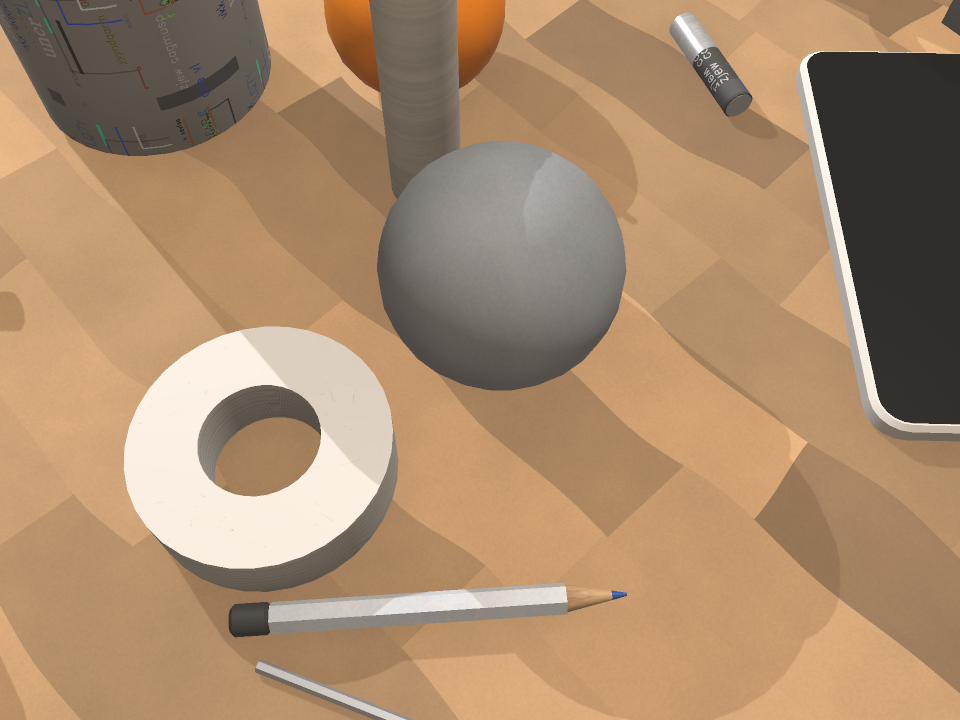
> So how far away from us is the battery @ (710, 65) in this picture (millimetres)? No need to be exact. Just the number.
328
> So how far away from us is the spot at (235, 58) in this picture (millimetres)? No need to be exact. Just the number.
303
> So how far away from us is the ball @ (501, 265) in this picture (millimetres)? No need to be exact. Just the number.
222
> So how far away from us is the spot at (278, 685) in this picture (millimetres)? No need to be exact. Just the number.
232
